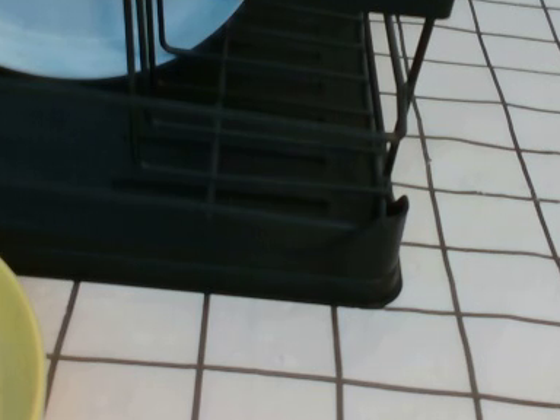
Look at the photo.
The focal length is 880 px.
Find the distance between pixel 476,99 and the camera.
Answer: Roughly 50.3 cm.
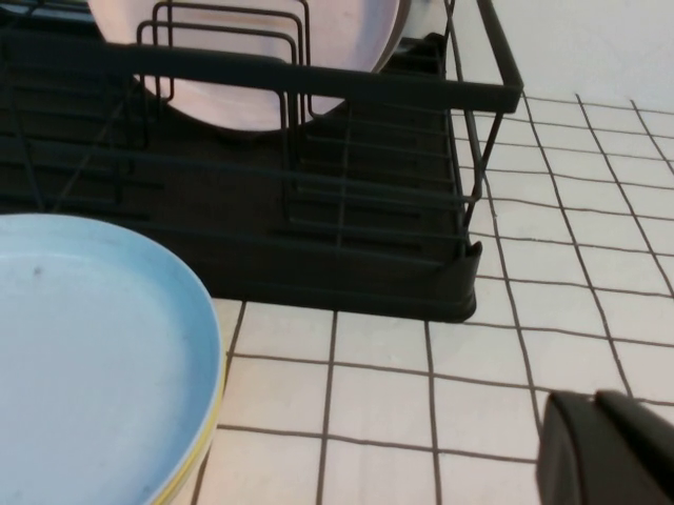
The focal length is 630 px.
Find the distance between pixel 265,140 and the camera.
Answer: Roughly 46.0 cm.
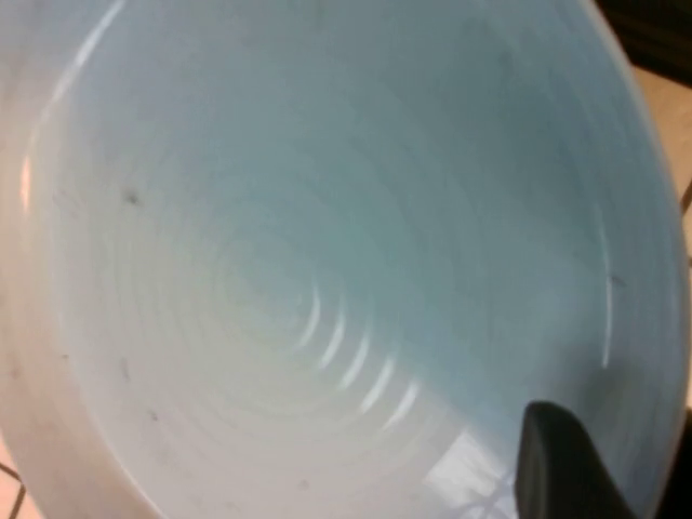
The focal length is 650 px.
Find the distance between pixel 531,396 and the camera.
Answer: Roughly 15.9 cm.
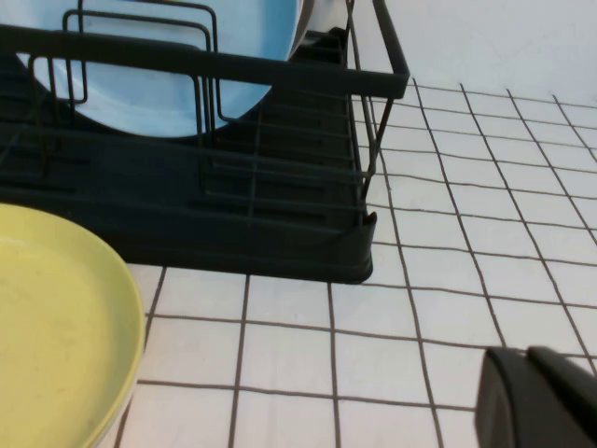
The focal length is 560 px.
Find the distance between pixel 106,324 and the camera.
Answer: Roughly 29.7 cm.
